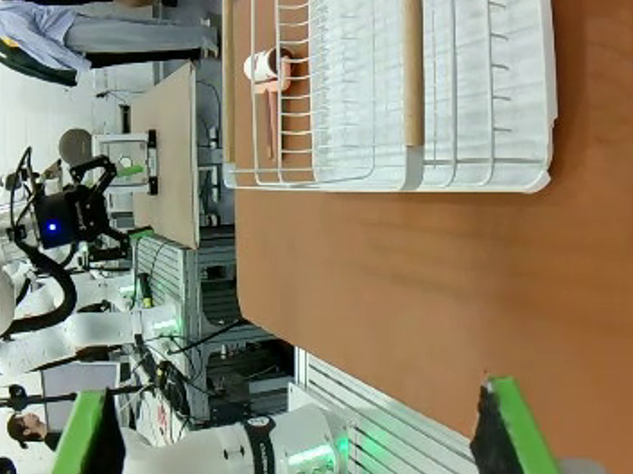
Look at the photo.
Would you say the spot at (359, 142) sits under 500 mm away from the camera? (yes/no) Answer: no
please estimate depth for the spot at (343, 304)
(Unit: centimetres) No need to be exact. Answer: 85 cm
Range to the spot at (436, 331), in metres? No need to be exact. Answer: 0.66 m
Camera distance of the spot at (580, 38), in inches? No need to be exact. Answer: 18 in
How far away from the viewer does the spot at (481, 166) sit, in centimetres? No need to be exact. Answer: 58 cm
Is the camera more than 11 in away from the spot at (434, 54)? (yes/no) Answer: yes
